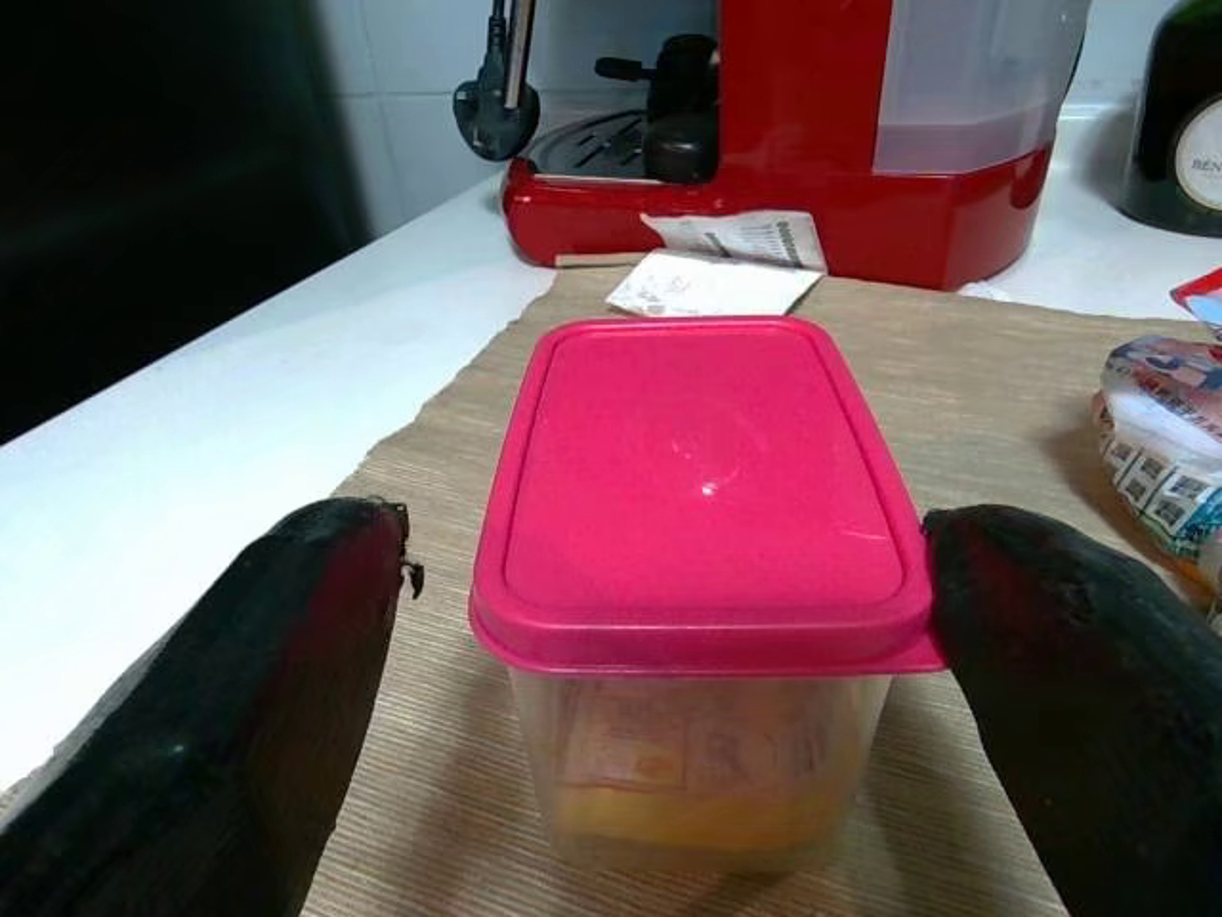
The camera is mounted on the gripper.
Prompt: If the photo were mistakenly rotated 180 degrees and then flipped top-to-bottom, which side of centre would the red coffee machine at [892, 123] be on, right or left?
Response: Left.

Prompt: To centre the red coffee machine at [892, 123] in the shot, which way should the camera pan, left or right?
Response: Right.

